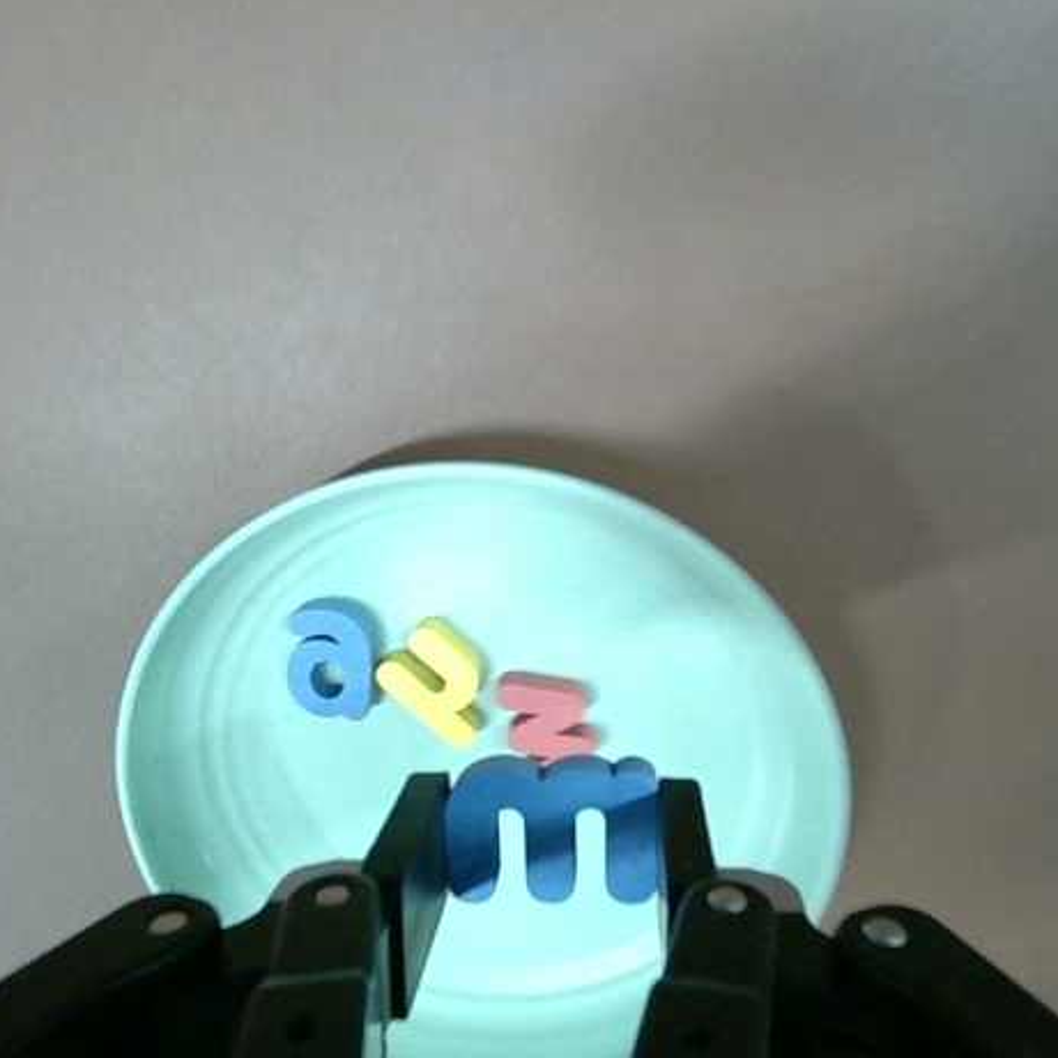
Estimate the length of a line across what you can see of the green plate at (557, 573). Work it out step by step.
Real size ≈ 18.3 cm
Edge pixels: (124, 695), (826, 689)
Size in the image = √((826 - 124)² + (695 - 689)²) = 702 px
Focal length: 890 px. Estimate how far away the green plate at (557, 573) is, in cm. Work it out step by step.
Distance = focal length × real size / size in the image = 890 × 18.3 / 702 = 23.2 cm
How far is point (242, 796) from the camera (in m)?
0.27
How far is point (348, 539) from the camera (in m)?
0.24
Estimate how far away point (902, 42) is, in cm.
20.6
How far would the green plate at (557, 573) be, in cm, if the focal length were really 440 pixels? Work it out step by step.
Distance = focal length × real size / size in the image = 440 × 18.3 / 702 = 11.5 cm
